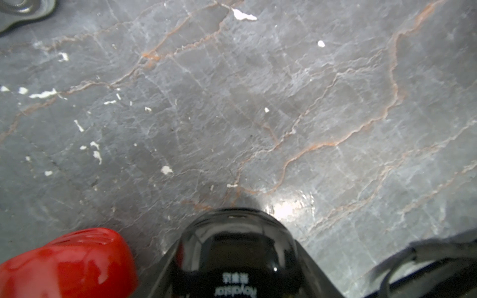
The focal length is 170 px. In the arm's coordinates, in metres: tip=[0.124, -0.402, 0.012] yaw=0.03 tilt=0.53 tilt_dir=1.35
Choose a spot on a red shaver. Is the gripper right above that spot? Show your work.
Red shaver: pixel (64, 262)
Where the gripper would land: (235, 239)
Gap right in the picture ≈ -0.074 m
Gap up in the picture ≈ 0.007 m, after correcting for the viewing angle (in raw pixels, the point is below the landing spot)
Picture right, in the arm's axes = (cos(yaw), sin(yaw)) = (cos(0.03), sin(0.03)) = (1.000, 0.030)
Picture up, in the arm's axes = (-sin(yaw), cos(yaw)) = (-0.030, 1.000)
Move = gap right × picture right + gap up × picture up = -0.074 × (1.000, 0.030) + 0.007 × (-0.030, 1.000) = (-0.074, 0.005) m
New position = tip + move = (0.124, -0.402) + (-0.074, 0.005) = (0.050, -0.397) m
Length of the move = √((-0.074)² + 0.005²) = 0.074 m
Lined up (within 0.02 m)? 0.074 ≥ 0.02, so no
